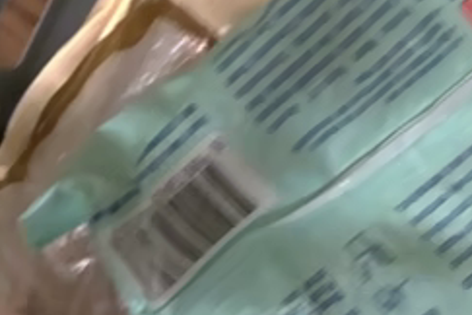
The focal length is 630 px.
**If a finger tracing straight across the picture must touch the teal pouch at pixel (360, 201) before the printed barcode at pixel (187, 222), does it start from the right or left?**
right

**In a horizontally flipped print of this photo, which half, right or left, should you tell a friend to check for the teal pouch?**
left

